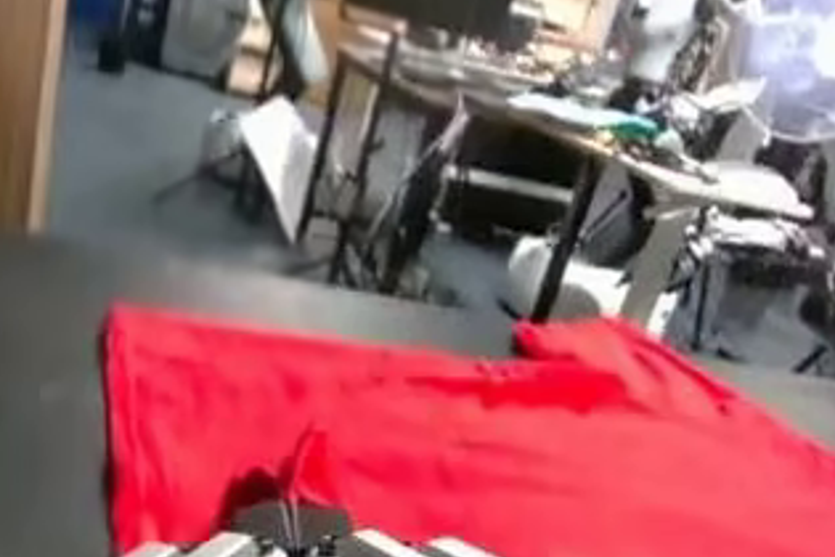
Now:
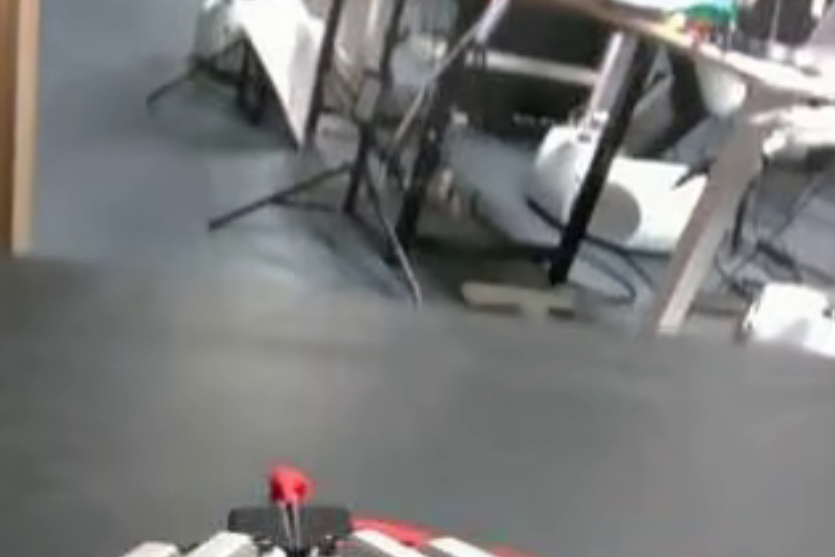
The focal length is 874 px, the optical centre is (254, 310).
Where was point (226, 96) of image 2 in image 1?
[226, 198]
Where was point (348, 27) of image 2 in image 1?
[340, 142]
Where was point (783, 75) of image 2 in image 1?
[686, 181]
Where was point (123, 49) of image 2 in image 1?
[134, 153]
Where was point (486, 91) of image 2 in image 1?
[468, 205]
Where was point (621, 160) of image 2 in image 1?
[579, 265]
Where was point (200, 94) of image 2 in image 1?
[202, 195]
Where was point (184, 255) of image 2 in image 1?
hidden
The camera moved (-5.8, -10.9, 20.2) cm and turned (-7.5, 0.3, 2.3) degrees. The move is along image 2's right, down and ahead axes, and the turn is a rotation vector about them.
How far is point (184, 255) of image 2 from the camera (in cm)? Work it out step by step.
Same point in image 1: hidden, so can't triangulate
Estimated depth ≈ 218.9 cm
